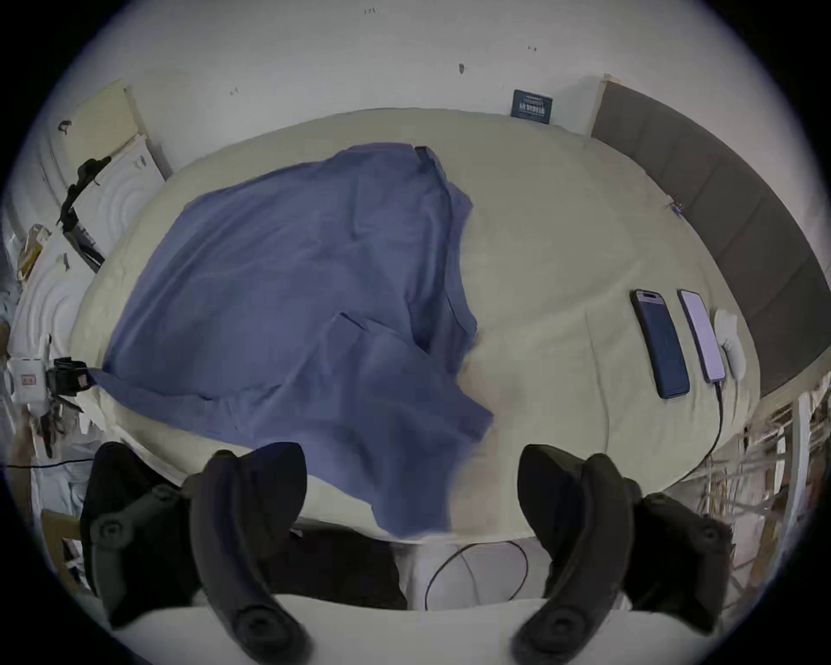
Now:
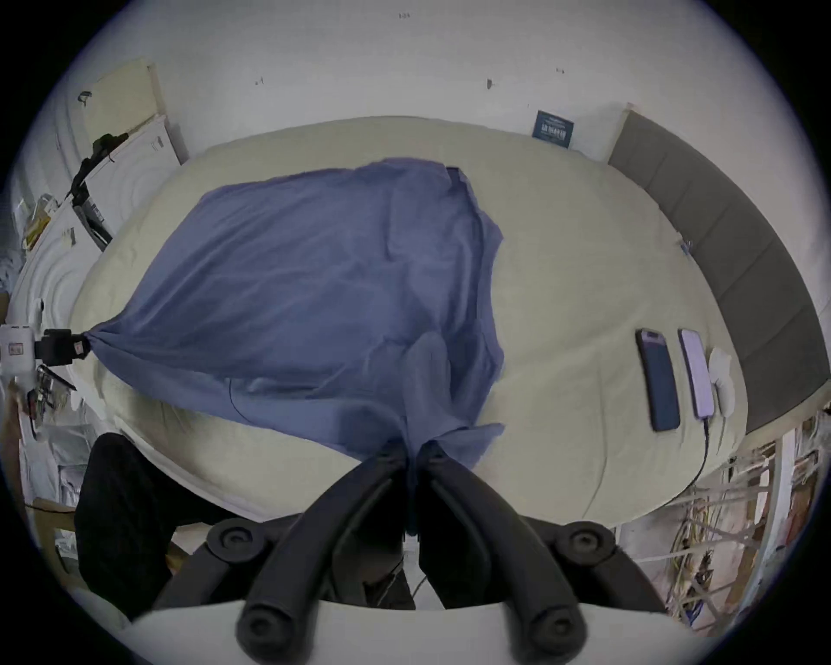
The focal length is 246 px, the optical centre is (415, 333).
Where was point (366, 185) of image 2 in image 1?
[334, 174]
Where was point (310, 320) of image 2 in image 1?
[277, 306]
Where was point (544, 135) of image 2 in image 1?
[522, 114]
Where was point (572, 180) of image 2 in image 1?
[551, 151]
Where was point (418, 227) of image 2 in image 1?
[385, 206]
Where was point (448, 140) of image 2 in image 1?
[420, 125]
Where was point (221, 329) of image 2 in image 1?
[198, 326]
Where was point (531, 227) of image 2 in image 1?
[505, 196]
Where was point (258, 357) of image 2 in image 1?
[230, 348]
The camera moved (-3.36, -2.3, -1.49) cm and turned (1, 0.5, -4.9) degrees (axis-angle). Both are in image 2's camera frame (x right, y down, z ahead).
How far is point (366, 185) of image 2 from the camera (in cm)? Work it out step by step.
In image 1: (334, 174)
Lens distortion: too large to triangulate
Estimated depth ~ 36.3 cm
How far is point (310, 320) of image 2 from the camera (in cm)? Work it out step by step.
In image 1: (277, 306)
Lens distortion: too large to triangulate
Estimated depth ~ 25.3 cm
